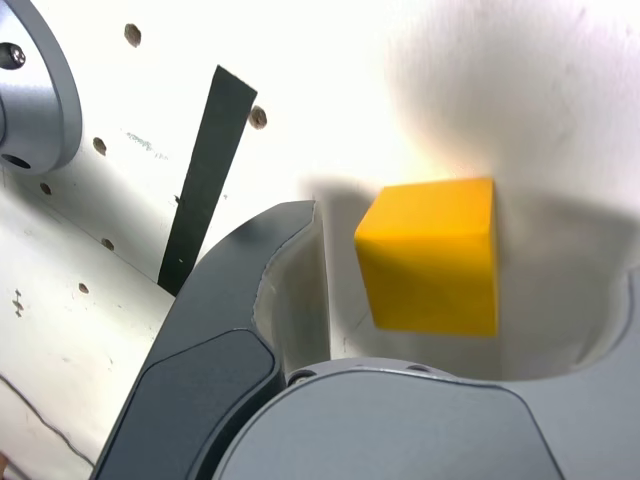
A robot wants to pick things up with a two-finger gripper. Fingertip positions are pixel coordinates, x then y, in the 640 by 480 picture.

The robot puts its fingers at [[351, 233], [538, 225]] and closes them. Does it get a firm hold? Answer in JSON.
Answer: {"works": true}

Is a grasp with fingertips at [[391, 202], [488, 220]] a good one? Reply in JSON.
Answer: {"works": false, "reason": "too_narrow"}

